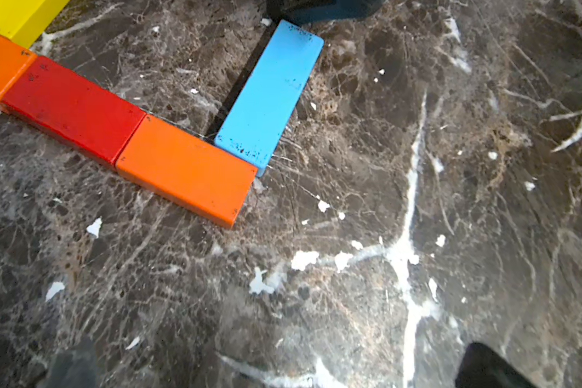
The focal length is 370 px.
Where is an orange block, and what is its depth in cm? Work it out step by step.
Pixel: (179, 166)
Endpoints: (129, 141), (244, 199)
Size in pixels = sqrt((244 - 129)^2 + (199 - 141)^2) = 129 px
Real size ≈ 6.0 cm
Distance = focal length * real size / size in pixels = 370 * 6.0 / 129 = 17.2 cm
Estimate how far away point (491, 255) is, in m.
0.200
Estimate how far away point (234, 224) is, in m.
0.172
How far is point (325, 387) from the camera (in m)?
0.162
